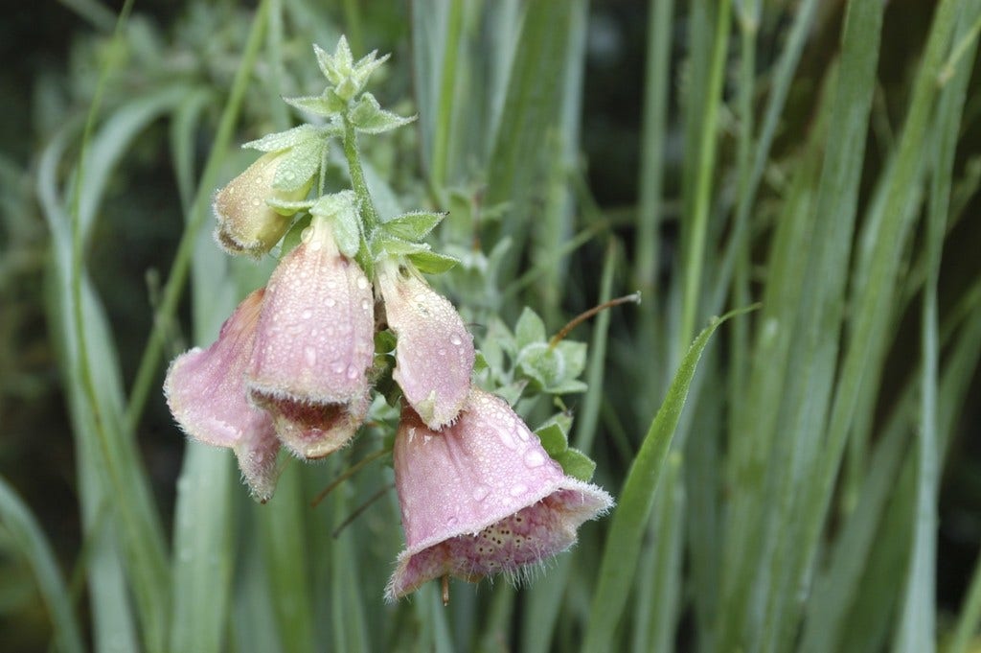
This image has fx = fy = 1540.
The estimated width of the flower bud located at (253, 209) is 1.4 centimeters.
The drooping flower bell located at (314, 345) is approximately 2.0 centimeters in width.
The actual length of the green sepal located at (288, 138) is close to 1.7 centimeters.
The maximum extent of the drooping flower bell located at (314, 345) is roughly 4.1 centimeters.
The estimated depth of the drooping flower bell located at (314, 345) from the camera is 26.0 centimeters.
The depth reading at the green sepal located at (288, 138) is 27.8 centimeters.
